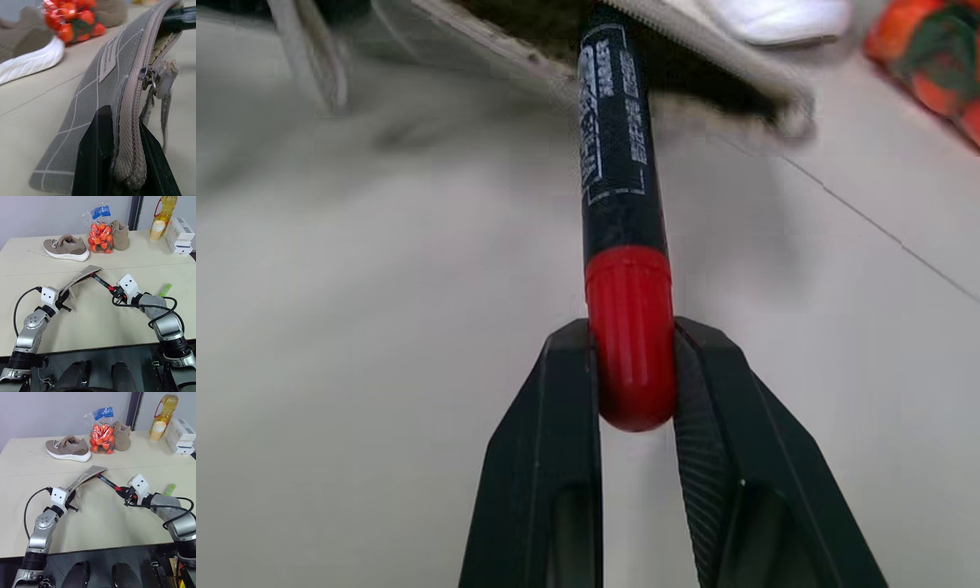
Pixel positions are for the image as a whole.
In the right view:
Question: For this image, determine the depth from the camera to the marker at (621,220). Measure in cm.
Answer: 9.9 cm

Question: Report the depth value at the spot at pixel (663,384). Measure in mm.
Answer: 82 mm

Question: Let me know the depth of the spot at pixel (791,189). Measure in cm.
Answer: 24.5 cm

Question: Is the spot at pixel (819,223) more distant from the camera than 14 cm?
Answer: Yes

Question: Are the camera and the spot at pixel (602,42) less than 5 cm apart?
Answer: No

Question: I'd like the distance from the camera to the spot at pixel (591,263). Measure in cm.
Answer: 9.7 cm

